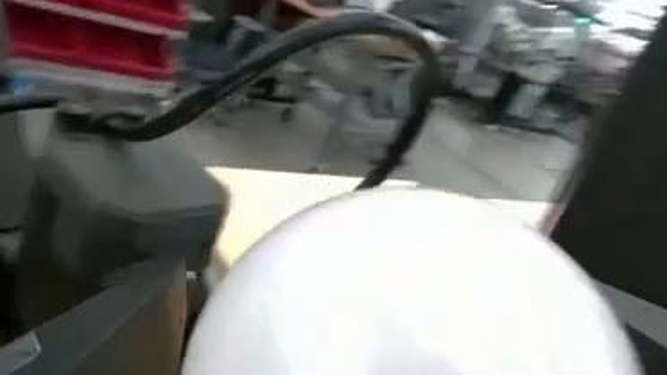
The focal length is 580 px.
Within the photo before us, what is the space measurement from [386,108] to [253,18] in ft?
3.619

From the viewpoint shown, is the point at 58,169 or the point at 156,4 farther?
the point at 156,4

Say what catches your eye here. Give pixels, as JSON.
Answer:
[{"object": "bulb", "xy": [418, 340]}]

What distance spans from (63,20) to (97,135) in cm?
326.8

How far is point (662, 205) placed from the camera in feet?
3.782

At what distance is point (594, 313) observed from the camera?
0.080m

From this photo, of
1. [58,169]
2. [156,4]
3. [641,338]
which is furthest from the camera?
[156,4]

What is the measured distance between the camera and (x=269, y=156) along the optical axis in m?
3.667

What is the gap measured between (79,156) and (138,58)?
135.59 inches

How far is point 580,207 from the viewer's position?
127.6 centimetres

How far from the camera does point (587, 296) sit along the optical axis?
0.082 m

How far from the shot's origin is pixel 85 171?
0.181 metres

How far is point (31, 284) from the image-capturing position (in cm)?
20.7

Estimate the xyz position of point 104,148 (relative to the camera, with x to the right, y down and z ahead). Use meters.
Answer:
(-0.076, -0.013, 0.189)

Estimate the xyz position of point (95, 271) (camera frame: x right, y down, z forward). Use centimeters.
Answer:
(-7.9, 2.8, 18.8)

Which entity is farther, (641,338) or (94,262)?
(94,262)

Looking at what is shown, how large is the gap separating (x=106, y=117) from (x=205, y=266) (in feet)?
0.213

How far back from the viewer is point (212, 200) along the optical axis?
0.651 feet
